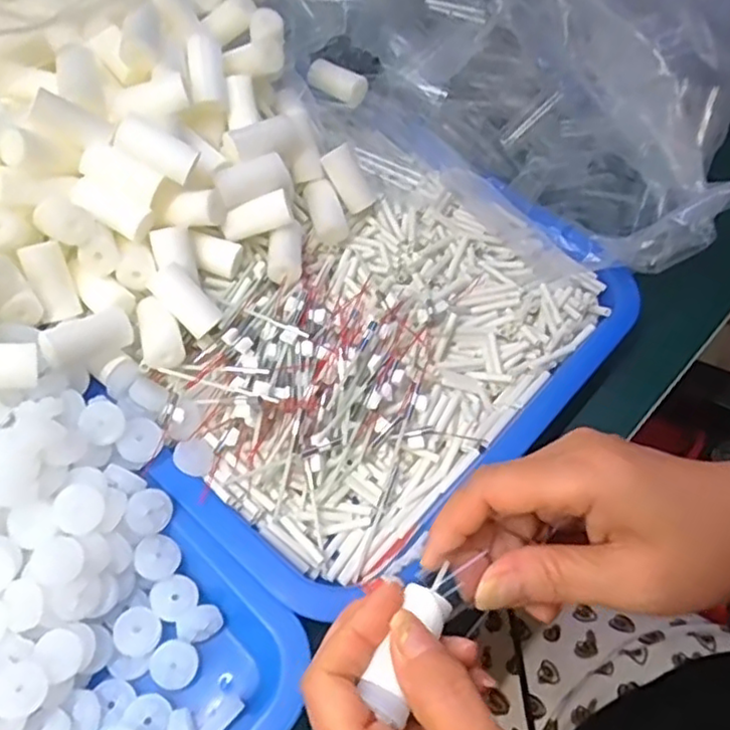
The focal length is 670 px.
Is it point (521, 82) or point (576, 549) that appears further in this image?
point (521, 82)

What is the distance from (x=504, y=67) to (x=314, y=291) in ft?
0.73

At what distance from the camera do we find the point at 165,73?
37.3 cm

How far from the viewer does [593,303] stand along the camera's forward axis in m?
0.41

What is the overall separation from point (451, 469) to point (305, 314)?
120 mm

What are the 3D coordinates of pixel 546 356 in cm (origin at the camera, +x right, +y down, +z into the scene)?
(10.8, -0.5, 39.6)

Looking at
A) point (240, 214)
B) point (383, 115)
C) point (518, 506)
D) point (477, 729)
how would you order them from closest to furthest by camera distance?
1. point (477, 729)
2. point (518, 506)
3. point (240, 214)
4. point (383, 115)

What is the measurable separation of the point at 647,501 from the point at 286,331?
20.5cm

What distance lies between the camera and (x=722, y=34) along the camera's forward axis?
1.643 ft

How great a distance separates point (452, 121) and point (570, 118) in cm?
8.7

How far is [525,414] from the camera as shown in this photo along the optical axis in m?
0.37

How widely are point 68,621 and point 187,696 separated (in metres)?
0.06

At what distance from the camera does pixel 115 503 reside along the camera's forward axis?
0.31 m

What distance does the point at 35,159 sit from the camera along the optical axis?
346mm

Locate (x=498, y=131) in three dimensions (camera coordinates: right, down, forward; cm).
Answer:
(9.7, -17.0, 48.5)

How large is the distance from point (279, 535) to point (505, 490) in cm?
13.1

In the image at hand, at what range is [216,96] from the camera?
39.3cm

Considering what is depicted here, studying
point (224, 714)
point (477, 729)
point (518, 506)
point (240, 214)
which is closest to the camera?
point (477, 729)

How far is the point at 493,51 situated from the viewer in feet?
1.54

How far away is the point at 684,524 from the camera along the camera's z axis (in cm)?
23.7

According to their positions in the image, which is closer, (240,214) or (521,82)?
(240,214)

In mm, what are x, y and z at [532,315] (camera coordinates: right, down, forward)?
(103, -31, 409)
